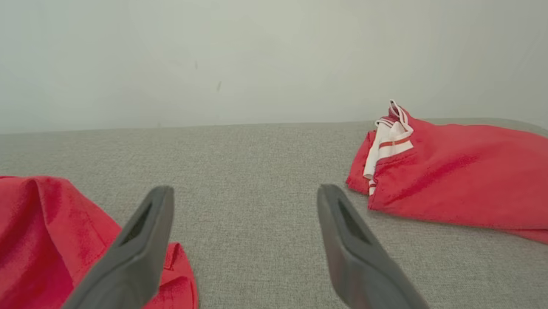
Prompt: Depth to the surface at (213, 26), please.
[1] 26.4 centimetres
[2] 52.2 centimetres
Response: [2]

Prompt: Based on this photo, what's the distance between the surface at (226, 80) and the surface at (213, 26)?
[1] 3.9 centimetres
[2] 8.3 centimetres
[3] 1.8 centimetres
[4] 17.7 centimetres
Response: [2]

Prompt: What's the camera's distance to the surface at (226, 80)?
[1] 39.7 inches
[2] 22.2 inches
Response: [2]

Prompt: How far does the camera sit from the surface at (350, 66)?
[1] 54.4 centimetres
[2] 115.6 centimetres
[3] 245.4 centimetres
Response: [1]

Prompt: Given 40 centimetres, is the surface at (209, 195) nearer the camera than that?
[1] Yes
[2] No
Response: [1]

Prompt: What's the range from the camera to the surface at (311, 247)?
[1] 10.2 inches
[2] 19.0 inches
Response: [1]

